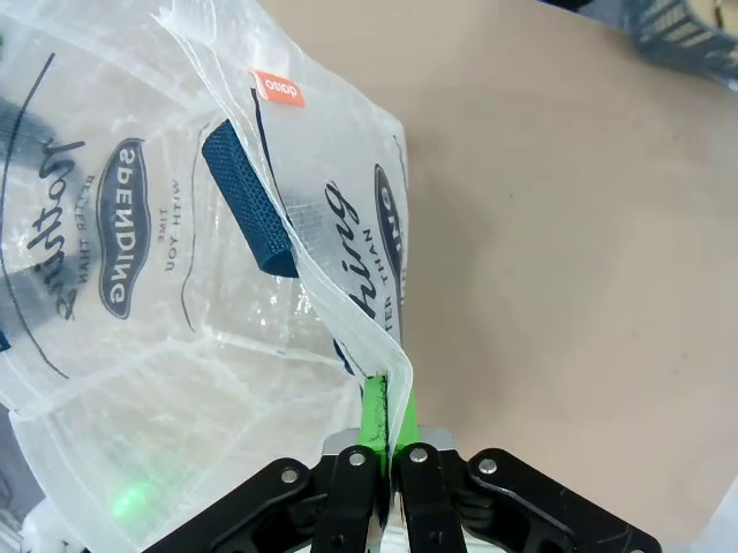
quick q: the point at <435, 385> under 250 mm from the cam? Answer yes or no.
No.
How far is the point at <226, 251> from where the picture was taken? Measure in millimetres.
That's 367 mm.
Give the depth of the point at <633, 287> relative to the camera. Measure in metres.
0.363 m, roughly.
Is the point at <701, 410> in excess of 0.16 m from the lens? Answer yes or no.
Yes.
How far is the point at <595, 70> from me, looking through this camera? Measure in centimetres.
The camera is 33.8 cm from the point at <595, 70>.
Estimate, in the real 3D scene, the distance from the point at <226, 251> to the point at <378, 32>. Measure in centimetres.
They're about 26.2 cm apart.
